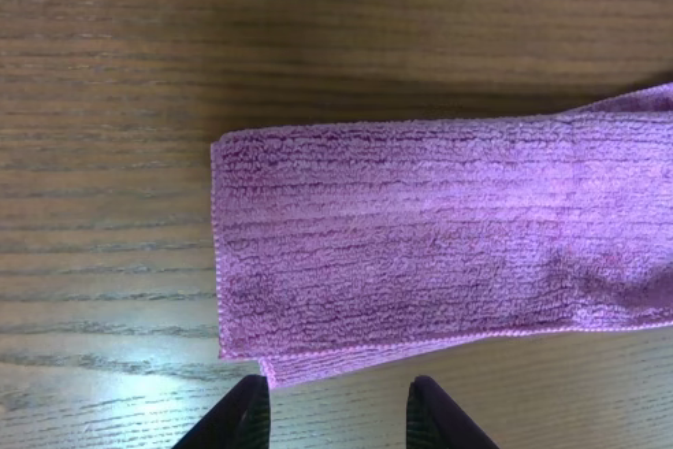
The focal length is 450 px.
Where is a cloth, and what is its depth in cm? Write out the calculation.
Location: (420, 237)
Endpoints: (482, 119), (511, 335)
Span in the image = sqrt((511 - 482)^2 + (335 - 119)^2) = 218 px
Real span ≈ 9.6 cm
Distance = focal length * real span / span in the image = 450 * 9.6 / 218 = 19.8 cm
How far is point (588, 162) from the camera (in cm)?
19.4
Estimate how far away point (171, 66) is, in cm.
17.3
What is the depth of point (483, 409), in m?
0.226
